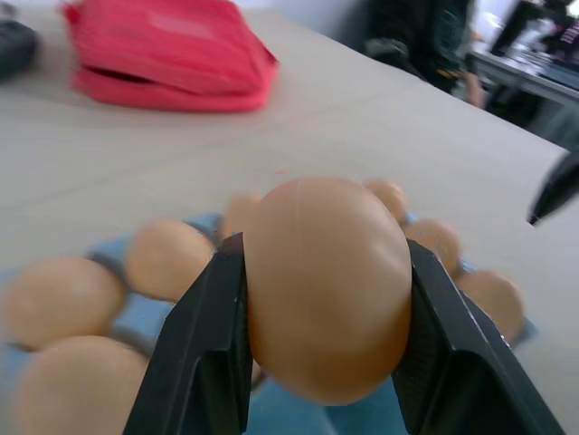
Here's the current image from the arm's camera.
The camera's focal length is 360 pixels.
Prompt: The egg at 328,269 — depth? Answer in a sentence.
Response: The z-distance from the camera to the egg at 328,269 is 0.067 meters.

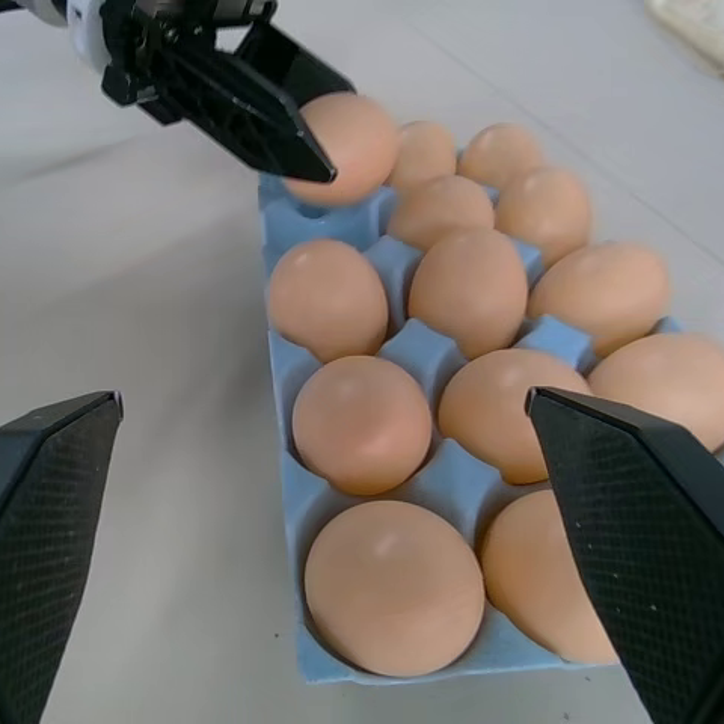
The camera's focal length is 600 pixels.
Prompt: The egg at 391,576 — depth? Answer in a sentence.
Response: The z-distance from the camera to the egg at 391,576 is 0.131 meters.

